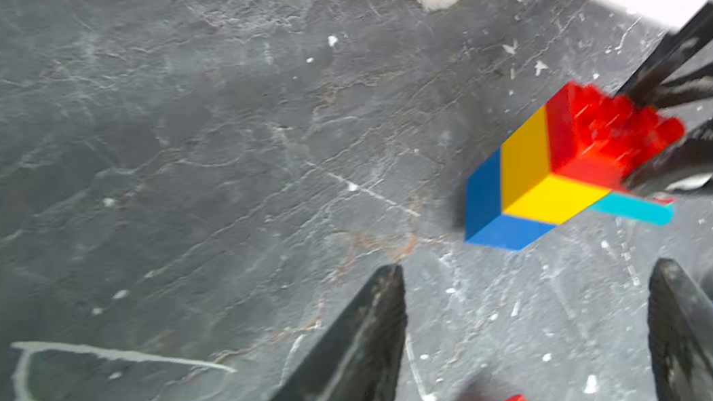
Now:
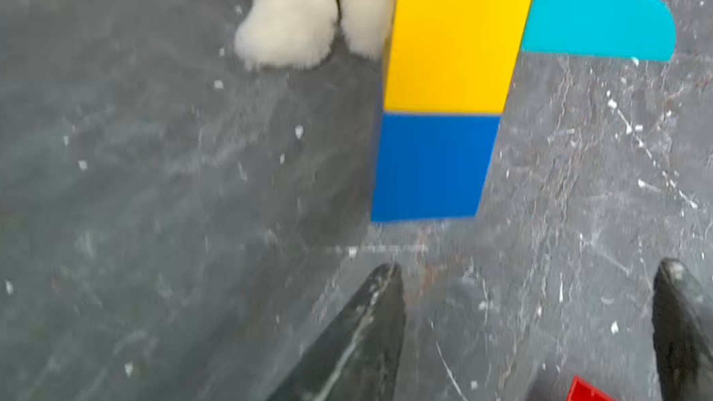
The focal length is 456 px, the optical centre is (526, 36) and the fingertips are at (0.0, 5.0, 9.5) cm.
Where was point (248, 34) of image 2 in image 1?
out of view
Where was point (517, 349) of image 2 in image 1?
[467, 341]
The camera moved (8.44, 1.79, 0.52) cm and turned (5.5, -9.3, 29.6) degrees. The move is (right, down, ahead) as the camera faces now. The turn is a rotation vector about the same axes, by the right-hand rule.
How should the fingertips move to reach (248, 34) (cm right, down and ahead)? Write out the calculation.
Same point in image 1: out of view, so can't triangulate
Depth ≈ 24.7 cm
Right of the camera = (x - centre x) × depth / focal length = (248 - 526) × 24.7 / 456 = -15.1 cm
Down from the camera = (y - centre y) × depth / focal length = (34 - 36) × 24.7 / 456 = -0.1 cm
From the fingertips = (right, down, depth) - fingertips = (-15.1, -0.1, 24.7) - (0.0, 5.0, 9.5) = (-15.1, -5.1, 15.2) cm
Between the fingers? no
